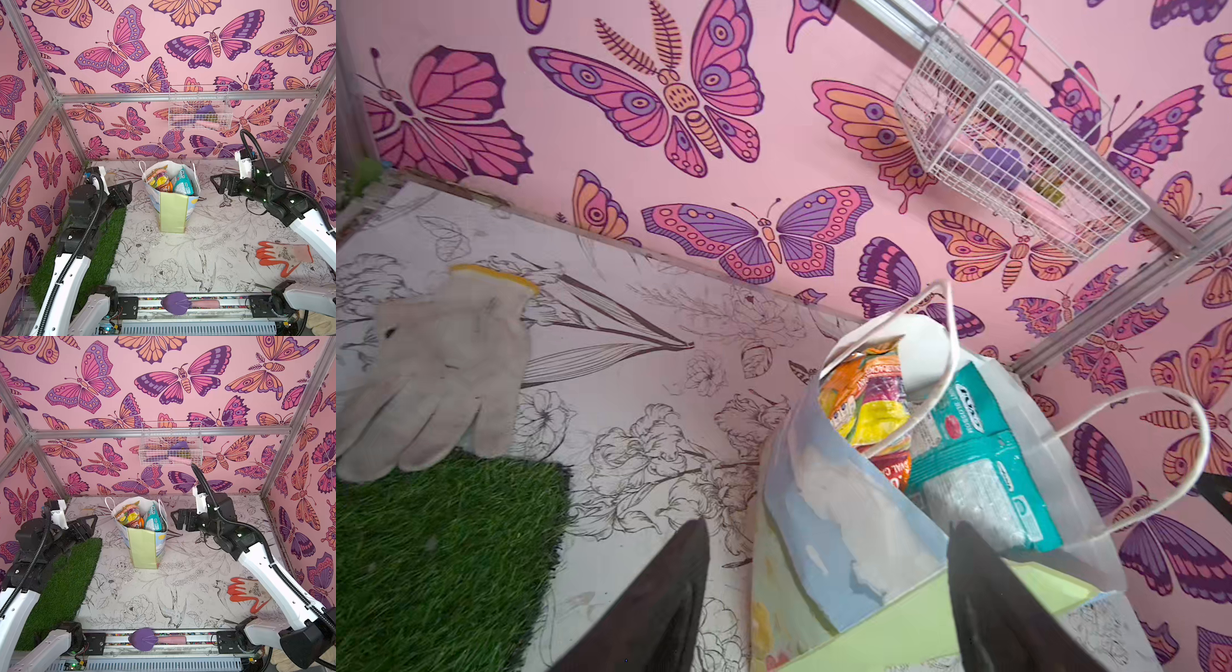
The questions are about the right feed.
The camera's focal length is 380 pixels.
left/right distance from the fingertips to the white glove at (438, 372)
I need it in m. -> The side offset from the fingertips to the white glove at (438, 372) works out to 0.342 m left.
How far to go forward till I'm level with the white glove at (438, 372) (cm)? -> Ignoring sideways offset, the white glove at (438, 372) is ahead of the fingertips along the tool axis by 22.6 cm.
